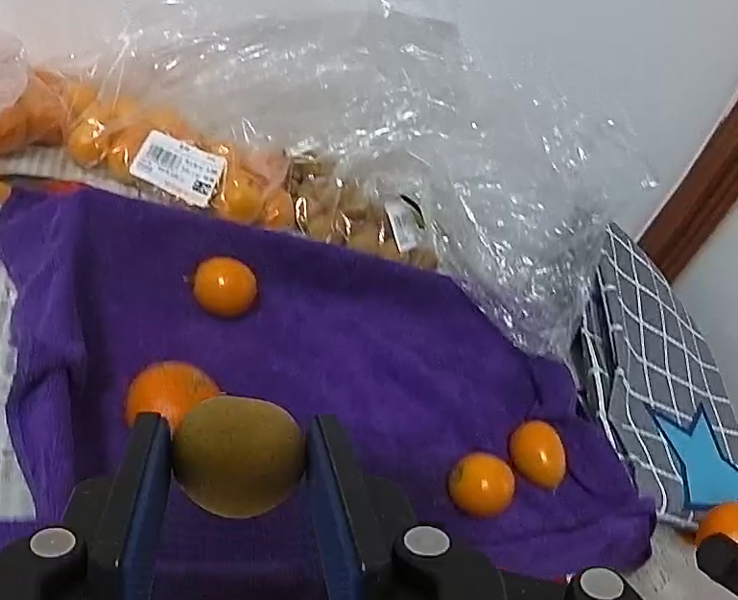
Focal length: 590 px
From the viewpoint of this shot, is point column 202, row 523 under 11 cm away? No
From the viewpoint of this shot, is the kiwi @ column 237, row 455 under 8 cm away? No
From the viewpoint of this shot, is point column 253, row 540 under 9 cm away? No
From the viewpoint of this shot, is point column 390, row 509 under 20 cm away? Yes
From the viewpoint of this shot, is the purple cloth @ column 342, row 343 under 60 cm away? Yes
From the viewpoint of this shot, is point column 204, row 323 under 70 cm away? Yes
